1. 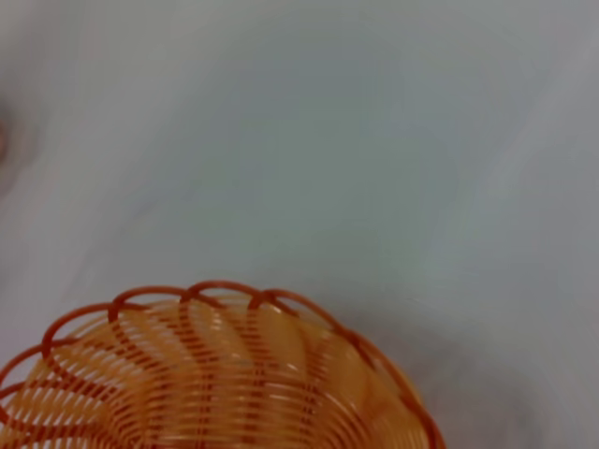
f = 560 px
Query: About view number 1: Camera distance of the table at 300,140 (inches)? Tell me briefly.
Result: Somewhere near 12.5 inches.
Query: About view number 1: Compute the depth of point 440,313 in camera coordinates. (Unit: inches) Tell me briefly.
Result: Estimated at 10.4 inches.
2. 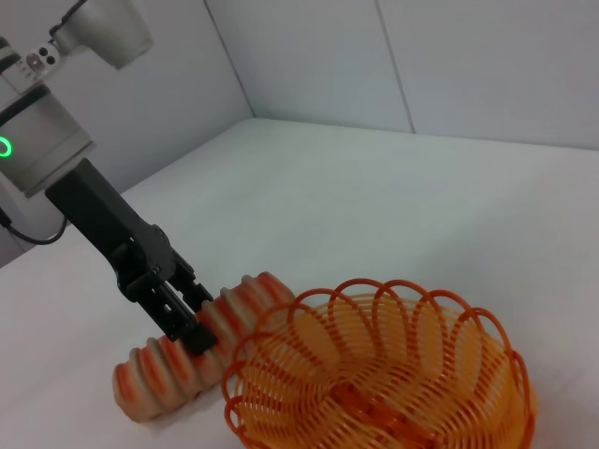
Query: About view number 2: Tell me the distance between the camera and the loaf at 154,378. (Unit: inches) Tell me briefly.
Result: It's roughly 16.5 inches from the lens.
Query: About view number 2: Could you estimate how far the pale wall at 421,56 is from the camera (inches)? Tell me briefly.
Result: I'd estimate 24.7 inches.
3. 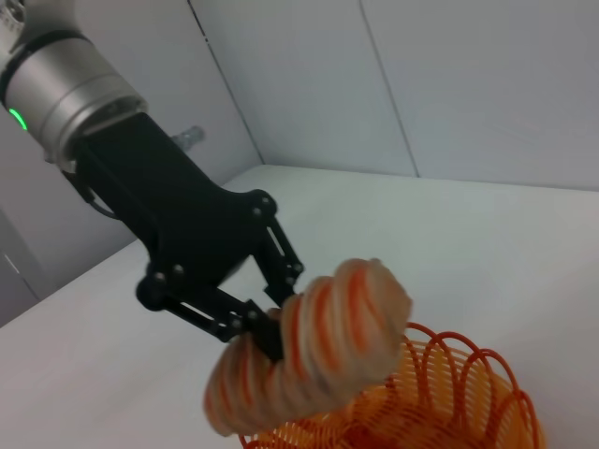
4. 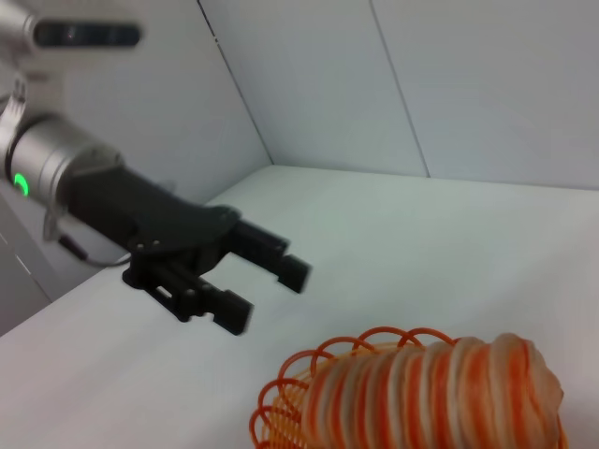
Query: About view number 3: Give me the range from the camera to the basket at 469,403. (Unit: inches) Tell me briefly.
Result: 13.8 inches or so.
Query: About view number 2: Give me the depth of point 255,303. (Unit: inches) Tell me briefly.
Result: Estimated at 17.7 inches.
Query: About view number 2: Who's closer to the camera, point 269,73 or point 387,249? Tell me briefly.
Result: Point 387,249 is in front.
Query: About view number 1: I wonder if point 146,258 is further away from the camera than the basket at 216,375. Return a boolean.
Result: True
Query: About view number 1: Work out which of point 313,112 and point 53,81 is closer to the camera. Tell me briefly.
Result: Point 313,112, I think.
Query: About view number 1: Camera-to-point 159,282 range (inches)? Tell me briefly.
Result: About 12.0 inches from the camera.
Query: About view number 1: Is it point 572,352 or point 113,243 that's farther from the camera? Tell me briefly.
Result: Probably point 113,243.
